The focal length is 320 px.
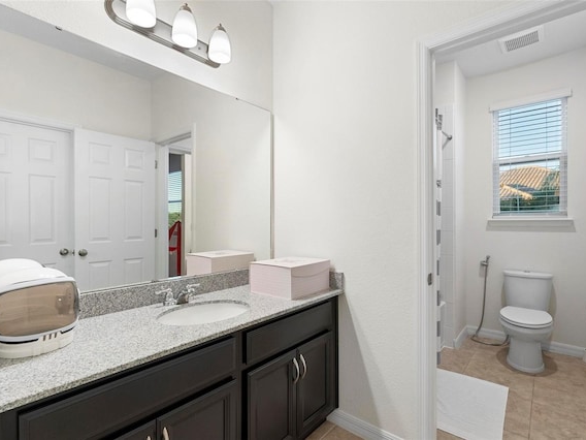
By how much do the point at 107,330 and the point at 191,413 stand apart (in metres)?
0.43

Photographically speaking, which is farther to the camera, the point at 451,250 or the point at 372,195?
the point at 451,250

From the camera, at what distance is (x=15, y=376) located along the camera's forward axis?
0.86 m

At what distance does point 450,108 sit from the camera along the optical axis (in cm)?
289

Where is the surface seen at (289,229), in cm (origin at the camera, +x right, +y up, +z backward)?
(-2, -6, -211)

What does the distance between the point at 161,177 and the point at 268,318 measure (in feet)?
3.05

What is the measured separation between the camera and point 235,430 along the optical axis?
1.30 meters

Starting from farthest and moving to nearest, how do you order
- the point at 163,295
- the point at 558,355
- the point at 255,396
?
the point at 558,355 > the point at 163,295 > the point at 255,396

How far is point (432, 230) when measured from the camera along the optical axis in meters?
1.55

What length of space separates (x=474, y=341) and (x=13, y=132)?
12.1ft

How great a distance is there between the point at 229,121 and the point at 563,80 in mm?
2938

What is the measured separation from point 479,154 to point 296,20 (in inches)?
89.5

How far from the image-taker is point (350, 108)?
1.81 metres

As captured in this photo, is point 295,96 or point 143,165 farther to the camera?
point 295,96

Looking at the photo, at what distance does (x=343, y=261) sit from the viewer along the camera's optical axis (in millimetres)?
1853

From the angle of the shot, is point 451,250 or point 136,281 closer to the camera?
point 136,281

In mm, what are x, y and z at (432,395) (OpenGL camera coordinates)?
(704, -878, -1579)

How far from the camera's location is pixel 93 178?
1.43 meters

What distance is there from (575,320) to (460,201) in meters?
1.40

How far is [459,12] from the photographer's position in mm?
1451

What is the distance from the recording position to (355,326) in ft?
5.94

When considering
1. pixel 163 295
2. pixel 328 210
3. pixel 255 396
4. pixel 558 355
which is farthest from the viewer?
pixel 558 355

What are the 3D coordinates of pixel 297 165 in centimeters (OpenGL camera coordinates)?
(3, 35, -206)
